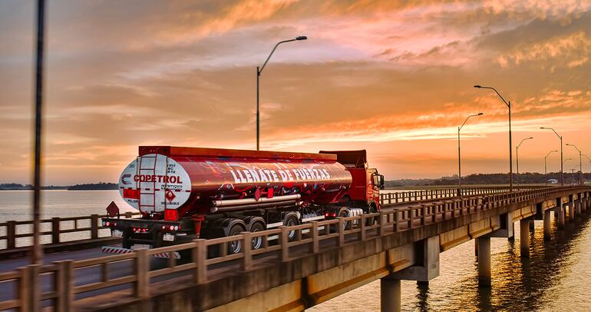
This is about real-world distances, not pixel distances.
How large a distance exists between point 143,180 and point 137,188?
32 cm

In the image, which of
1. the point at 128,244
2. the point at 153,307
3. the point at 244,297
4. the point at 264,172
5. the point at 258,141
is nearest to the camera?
the point at 153,307

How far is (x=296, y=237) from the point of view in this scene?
57.0ft

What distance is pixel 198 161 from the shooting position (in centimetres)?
1803

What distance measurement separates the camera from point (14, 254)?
744 inches

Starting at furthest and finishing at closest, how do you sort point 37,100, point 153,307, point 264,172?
point 264,172 > point 153,307 > point 37,100

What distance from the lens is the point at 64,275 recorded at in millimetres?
9773

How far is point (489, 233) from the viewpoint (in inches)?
1564

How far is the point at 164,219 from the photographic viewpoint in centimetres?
1731

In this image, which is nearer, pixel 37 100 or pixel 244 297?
pixel 37 100

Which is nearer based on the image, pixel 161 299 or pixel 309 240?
pixel 161 299

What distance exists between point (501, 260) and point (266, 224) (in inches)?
1474

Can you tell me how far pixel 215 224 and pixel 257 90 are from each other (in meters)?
12.5

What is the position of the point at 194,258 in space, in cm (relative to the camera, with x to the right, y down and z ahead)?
(-222, 225, 1269)

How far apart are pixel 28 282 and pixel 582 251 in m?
57.5

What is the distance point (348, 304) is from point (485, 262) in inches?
411

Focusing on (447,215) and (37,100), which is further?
(447,215)

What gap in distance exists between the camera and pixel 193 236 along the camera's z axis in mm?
17109

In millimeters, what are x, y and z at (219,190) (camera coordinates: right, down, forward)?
(-2405, 1076, 18172)

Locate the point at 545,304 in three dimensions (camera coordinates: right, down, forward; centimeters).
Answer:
(1493, 887, 3447)

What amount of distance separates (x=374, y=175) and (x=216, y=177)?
1419cm

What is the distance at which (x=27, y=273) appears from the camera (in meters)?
9.10

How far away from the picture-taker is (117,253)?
668 inches
